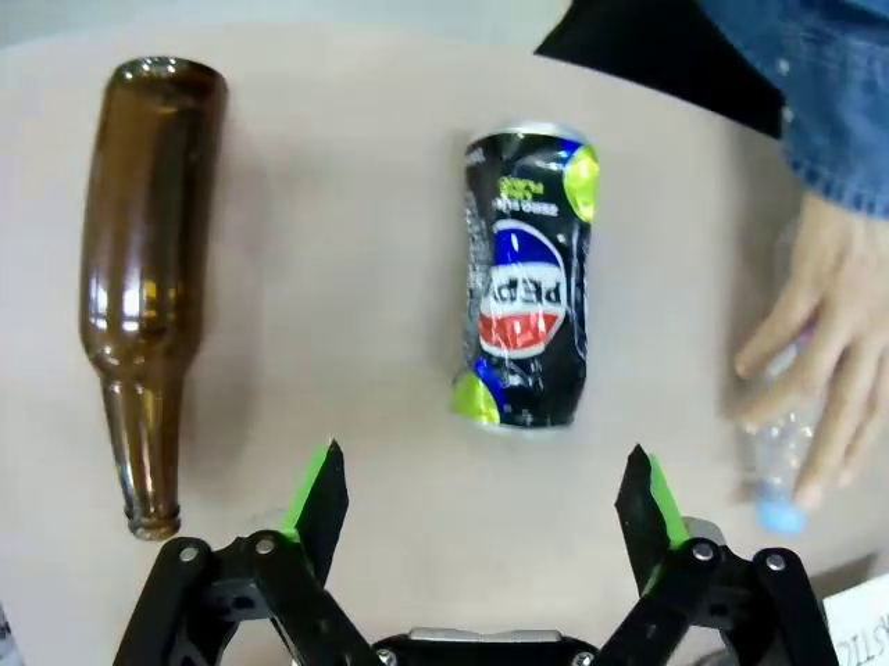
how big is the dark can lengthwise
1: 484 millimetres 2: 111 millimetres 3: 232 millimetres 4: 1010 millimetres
2

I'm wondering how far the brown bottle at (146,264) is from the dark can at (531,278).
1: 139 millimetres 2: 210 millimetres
1

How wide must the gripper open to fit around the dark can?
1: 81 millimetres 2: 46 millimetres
2

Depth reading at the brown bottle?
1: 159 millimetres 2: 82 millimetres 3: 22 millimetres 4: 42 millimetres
1

